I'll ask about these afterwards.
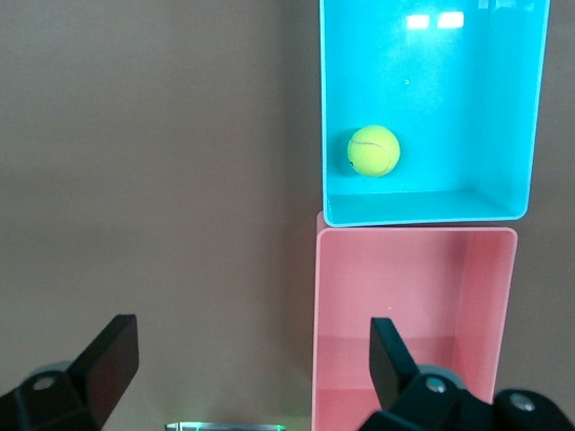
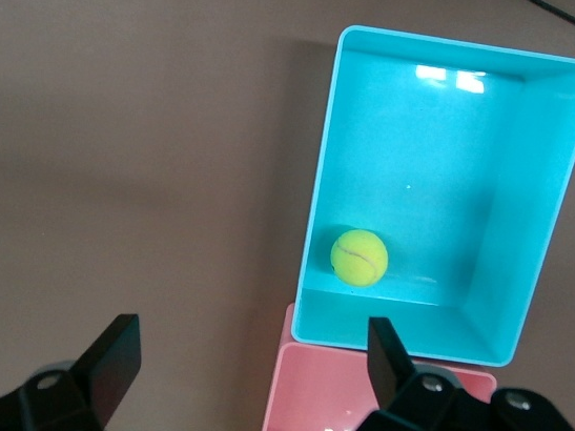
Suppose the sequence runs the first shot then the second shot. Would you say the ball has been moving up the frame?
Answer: no
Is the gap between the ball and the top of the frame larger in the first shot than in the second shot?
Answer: no
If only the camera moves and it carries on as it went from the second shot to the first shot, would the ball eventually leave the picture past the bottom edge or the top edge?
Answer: the top edge
